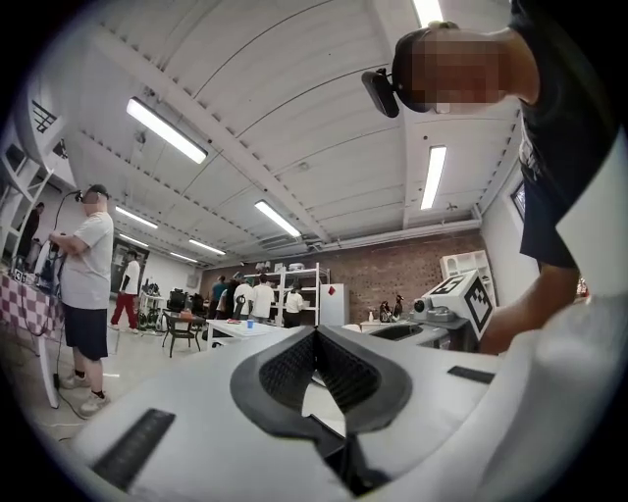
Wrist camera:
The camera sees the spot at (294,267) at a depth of 382 cm.
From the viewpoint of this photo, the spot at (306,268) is 428 cm away.
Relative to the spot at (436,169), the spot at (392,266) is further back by 179 cm.
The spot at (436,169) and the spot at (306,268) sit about 370 cm from each other.
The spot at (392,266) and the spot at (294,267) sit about 241 cm from each other.
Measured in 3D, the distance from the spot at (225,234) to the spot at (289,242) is 208 cm.
